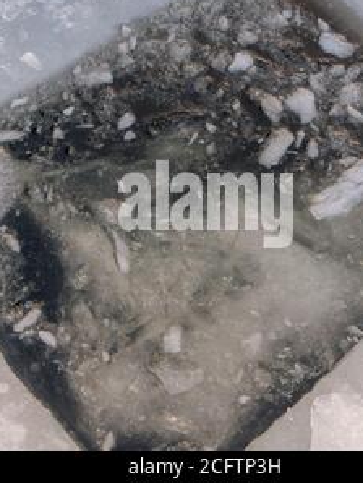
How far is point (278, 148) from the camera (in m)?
1.663
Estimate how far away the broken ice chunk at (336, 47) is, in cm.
177.6
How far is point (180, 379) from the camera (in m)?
1.474
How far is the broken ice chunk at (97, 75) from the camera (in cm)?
174.4
